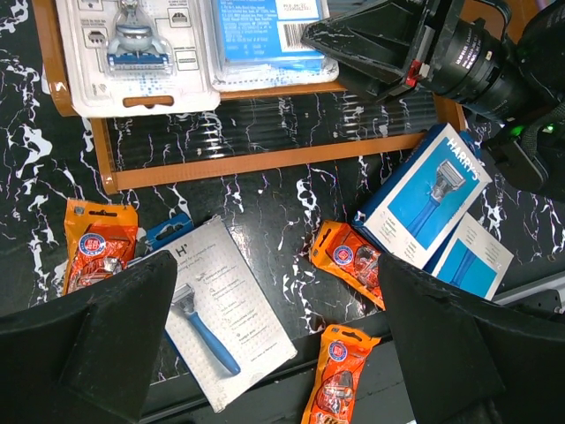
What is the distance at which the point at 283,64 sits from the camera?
0.269 meters

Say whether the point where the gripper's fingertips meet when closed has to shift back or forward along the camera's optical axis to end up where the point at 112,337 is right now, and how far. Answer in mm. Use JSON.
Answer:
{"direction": "back", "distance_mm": 59}

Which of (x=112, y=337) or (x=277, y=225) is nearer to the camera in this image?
(x=112, y=337)

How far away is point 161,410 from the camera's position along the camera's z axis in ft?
1.304

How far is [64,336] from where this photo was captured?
0.069m

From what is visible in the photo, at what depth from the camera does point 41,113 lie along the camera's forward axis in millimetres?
376

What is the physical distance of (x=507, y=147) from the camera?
292 mm

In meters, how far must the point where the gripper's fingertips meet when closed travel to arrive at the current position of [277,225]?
0.299

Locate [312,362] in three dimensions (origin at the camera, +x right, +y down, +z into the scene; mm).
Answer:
(39, 195, 454)

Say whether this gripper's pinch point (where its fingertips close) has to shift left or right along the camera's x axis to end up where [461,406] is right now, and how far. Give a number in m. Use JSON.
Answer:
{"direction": "right", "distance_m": 0.045}

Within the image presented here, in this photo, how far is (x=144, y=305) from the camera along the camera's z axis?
111 mm

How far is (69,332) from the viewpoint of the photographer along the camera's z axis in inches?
2.79

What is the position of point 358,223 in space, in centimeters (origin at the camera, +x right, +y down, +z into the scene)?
(9.7, 1.1, 44.6)

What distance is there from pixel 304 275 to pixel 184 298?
0.158 m

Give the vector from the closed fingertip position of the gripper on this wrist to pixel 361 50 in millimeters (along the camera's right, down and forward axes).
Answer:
(61, -145, 112)

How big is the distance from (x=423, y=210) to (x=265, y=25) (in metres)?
0.323

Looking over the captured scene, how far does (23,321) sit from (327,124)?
450 mm

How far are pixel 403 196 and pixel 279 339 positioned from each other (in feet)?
0.799

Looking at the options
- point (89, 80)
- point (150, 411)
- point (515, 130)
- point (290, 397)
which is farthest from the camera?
point (290, 397)

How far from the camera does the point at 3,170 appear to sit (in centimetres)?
36.2

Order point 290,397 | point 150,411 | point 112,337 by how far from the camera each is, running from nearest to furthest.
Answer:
point 112,337, point 150,411, point 290,397

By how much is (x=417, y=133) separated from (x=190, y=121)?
32.0 cm

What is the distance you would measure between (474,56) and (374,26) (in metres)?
0.080

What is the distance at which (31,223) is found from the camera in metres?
0.366

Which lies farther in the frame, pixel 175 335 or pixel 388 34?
pixel 175 335

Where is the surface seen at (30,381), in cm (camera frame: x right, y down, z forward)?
(-4.5, 2.9, 6.0)

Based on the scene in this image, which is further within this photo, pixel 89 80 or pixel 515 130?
pixel 515 130
